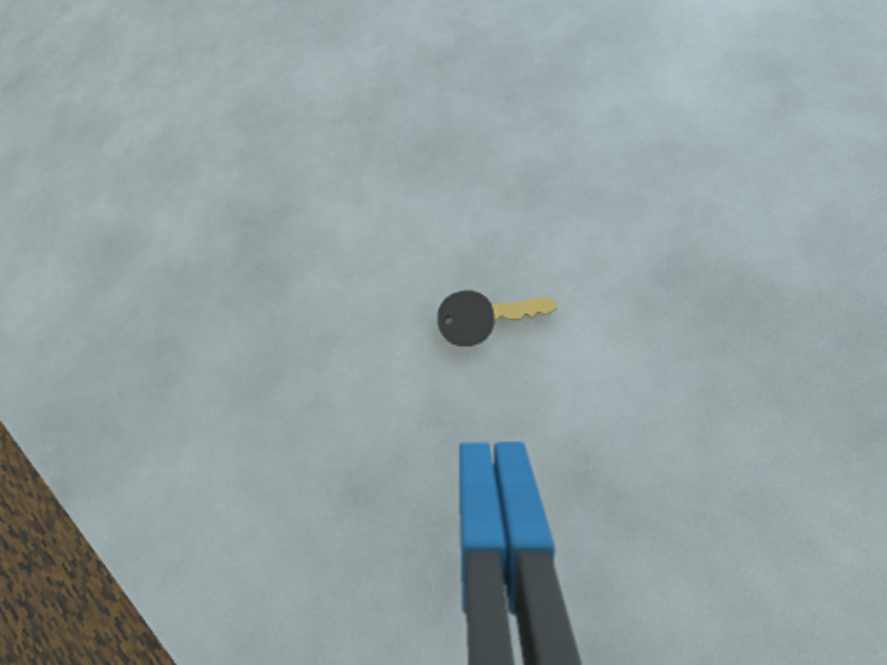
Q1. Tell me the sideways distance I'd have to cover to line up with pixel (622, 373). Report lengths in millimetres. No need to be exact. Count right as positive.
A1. 61

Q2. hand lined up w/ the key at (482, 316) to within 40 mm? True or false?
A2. True.

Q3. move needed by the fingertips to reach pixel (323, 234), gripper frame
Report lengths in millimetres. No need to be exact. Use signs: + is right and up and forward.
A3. (-78, 51, 124)

